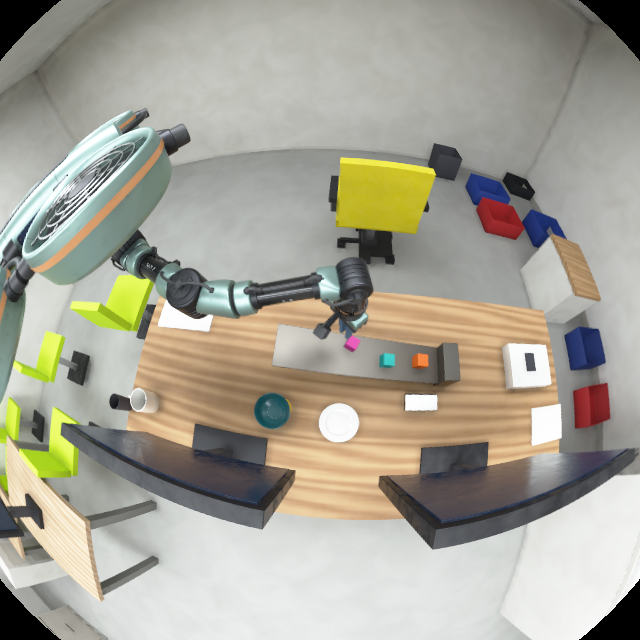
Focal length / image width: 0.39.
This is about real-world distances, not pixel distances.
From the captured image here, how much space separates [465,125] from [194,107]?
339.2 centimetres

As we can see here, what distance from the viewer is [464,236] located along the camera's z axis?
2.03 meters

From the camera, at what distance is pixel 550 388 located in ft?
2.45

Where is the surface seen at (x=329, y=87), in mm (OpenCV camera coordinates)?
(106, -2591, 1904)

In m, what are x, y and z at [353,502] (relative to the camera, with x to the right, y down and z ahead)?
(0.110, 0.599, 0.657)

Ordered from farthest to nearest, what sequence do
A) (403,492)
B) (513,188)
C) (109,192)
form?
(513,188)
(403,492)
(109,192)

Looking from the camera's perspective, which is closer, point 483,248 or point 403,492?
point 403,492

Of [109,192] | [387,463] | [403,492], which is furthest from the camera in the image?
[387,463]

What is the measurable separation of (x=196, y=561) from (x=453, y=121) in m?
4.92

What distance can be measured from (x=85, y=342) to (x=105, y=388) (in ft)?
2.18

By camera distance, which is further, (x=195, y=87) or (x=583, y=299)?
(x=195, y=87)

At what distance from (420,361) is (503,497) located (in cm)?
50.2

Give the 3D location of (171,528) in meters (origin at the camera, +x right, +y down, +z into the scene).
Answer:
(-1.077, 1.512, 1.112)

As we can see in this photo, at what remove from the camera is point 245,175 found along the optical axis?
2.53 metres

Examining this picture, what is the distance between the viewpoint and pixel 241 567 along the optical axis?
1.02 m

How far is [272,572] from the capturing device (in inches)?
39.78

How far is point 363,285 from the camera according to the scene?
37.8 centimetres

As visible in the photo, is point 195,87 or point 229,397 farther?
point 195,87

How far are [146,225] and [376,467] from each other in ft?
10.56

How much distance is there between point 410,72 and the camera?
1574 mm

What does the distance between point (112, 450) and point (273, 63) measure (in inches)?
129.95

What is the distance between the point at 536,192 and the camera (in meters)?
2.18

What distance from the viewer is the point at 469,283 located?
5.967ft
